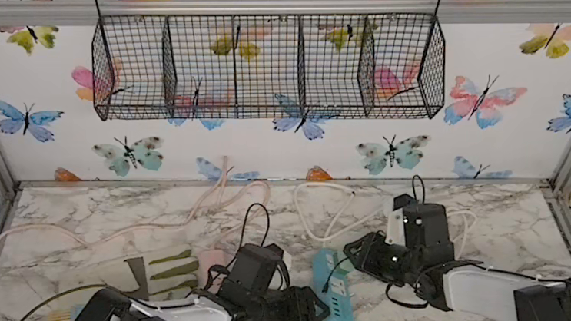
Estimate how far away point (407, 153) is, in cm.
122.5
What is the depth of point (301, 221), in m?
1.168
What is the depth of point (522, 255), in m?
1.116
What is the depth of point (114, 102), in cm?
99.8
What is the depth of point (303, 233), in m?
1.150
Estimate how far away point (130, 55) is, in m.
0.998
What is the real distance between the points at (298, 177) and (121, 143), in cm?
38.8
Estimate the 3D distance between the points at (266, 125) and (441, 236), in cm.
47.7
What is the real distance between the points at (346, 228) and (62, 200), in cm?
59.3
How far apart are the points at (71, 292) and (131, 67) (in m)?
0.565
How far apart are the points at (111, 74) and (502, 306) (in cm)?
74.8
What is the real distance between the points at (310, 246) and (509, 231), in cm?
40.1
